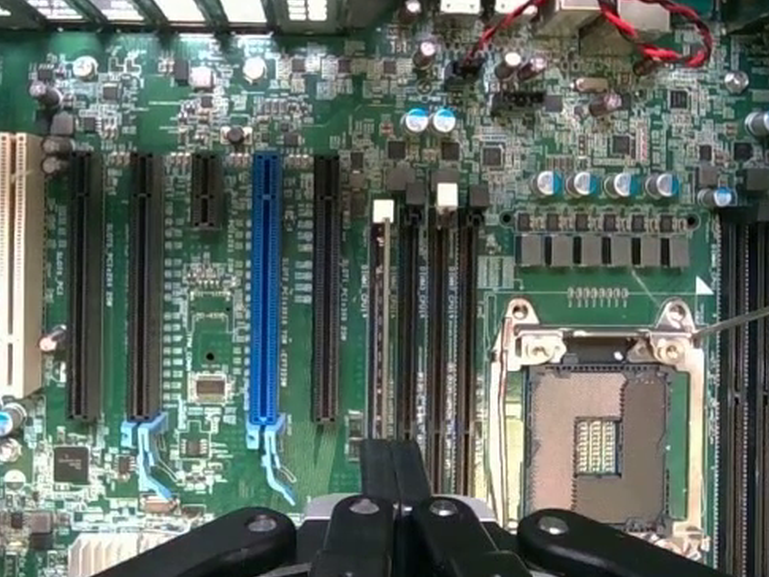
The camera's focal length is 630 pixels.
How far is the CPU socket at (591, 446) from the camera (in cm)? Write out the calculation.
True size ≈ 4.9 cm
Opposite edges: (526, 444), (664, 449)
Size in pixels = sqrt((664 - 526)^2 + (449 - 444)^2) = 138 px
Depth = focal length * true size / size in pixels = 630 * 4.9 / 138 = 22.4 cm
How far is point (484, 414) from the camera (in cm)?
21.7
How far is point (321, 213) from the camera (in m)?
0.208
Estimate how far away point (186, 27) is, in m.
0.213
